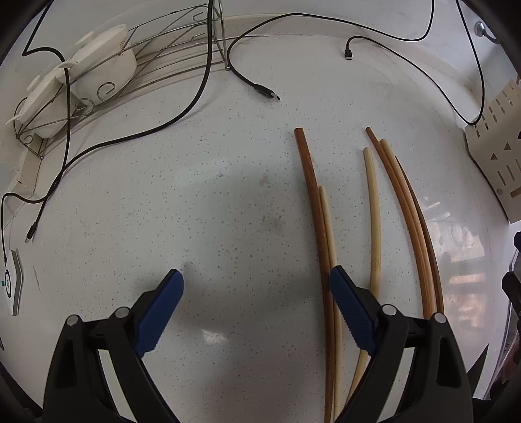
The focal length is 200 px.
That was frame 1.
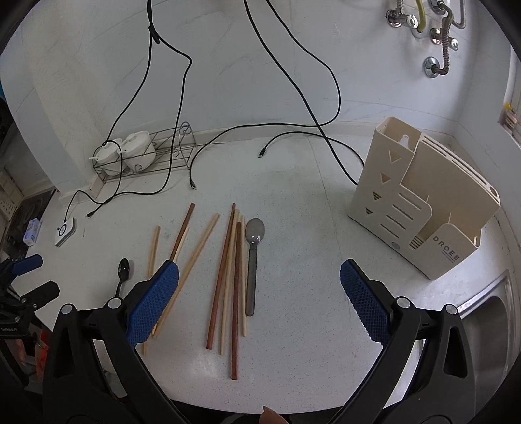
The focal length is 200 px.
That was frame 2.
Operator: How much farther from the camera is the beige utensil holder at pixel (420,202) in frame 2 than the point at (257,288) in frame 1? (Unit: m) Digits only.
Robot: 0.066
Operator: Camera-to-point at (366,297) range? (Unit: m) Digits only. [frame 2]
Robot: 0.079
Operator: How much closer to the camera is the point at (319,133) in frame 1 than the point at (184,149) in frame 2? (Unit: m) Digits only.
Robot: 0.345
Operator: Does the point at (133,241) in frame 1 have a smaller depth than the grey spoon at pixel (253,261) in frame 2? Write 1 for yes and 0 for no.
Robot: 1
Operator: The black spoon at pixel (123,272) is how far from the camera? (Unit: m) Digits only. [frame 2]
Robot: 0.278
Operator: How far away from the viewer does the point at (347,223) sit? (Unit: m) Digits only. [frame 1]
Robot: 0.131
